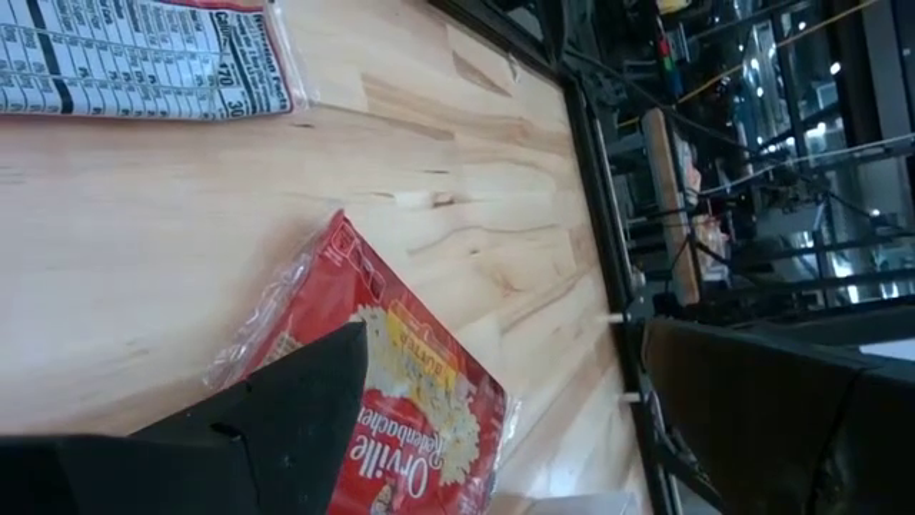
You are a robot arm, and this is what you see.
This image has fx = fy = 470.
The in-plane displacement between the gripper axis and the popcorn bag at x=418, y=469 amounts to 3.2 centimetres left and 11.7 centimetres down.
Along where the gripper points, the separation between its tips and the popcorn bag at x=418, y=469 is 8.1 centimetres.
